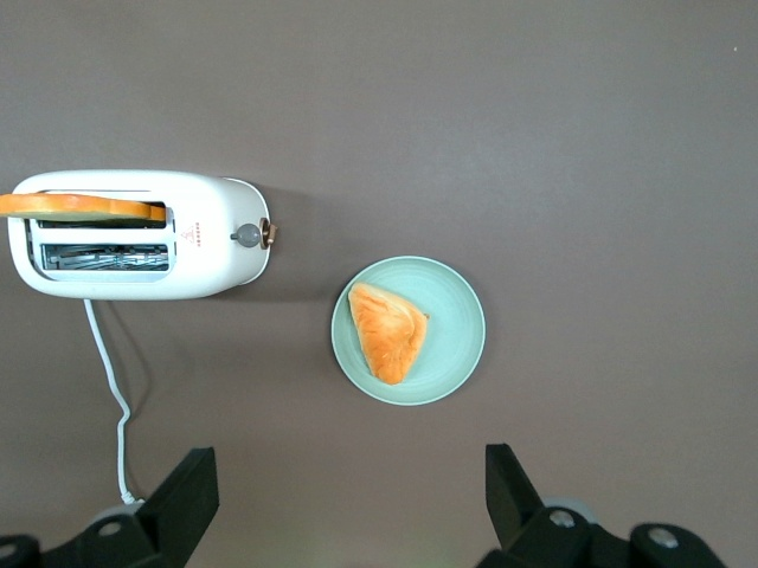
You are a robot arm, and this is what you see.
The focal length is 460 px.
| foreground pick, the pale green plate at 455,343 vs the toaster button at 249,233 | toaster button |
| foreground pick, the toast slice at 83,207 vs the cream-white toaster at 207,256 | toast slice |
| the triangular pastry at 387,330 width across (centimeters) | 9.6 |
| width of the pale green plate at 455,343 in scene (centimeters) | 20.3 |
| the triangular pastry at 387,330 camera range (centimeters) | 56.8 |
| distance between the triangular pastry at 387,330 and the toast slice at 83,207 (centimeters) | 34.1 |
